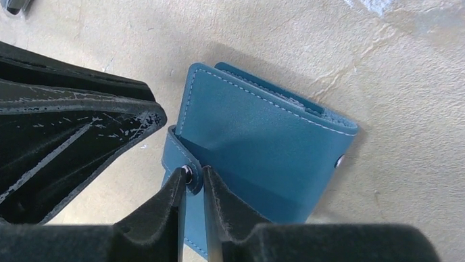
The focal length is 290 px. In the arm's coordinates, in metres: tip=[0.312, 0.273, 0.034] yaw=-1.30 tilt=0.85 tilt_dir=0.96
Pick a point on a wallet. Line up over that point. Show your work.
Wallet: at (250, 131)
Going straight down, the gripper lands at: (220, 160)
Gap right in the image ~ 0.028 m
Gap up in the image ~ 0.025 m
Image right, in the arm's axes = (cos(yaw), sin(yaw)) = (cos(-1.30), sin(-1.30)) = (0.267, -0.964)
Image up, in the arm's axes = (-sin(yaw), cos(yaw)) = (0.964, 0.267)
Move = gap right * image right + gap up * image up = 0.028 * (0.267, -0.964) + 0.025 * (0.964, 0.267) = (0.032, -0.020) m
Goal = tip + move = (0.312, 0.273) + (0.032, -0.020) = (0.344, 0.253) m
Length of the move = sqrt(0.032**2 + (-0.020)**2) = 0.038 m
Already lined up (within 0.02 m)? 0.038 >= 0.02, so no
